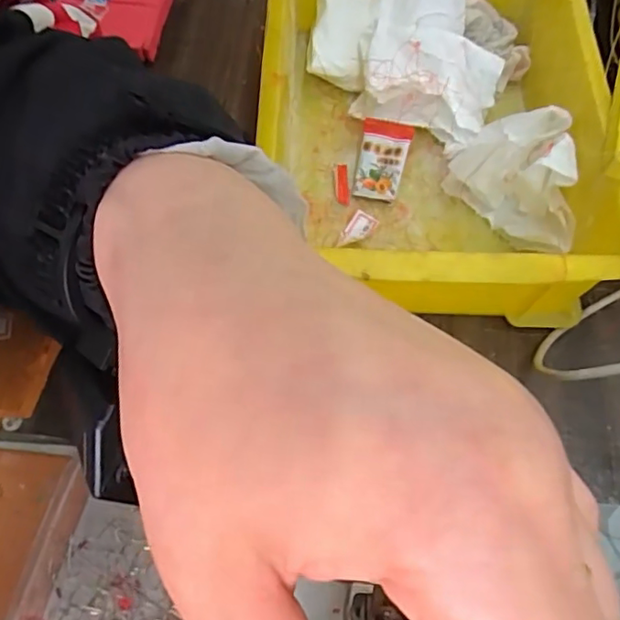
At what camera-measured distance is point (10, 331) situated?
11.59 inches

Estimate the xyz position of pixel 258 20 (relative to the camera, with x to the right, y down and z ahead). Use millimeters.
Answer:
(-37, -214, 416)

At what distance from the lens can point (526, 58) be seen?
0.366 m

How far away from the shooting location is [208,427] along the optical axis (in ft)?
0.312

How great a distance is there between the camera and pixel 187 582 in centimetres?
10.0

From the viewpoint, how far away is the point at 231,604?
0.324 feet

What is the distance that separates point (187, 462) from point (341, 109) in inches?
12.45

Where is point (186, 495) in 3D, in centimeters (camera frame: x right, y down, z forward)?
(-2.1, 3.2, 9.7)

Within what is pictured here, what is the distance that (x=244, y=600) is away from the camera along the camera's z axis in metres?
0.098

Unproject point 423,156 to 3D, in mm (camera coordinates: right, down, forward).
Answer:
(72, -96, 351)

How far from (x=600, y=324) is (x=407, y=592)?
0.921 ft

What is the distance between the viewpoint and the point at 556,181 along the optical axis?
0.288 meters

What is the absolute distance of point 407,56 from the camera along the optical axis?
339mm

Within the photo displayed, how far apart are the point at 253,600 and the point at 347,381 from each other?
0.143 ft

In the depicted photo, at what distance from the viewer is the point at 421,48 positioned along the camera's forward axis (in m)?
0.338
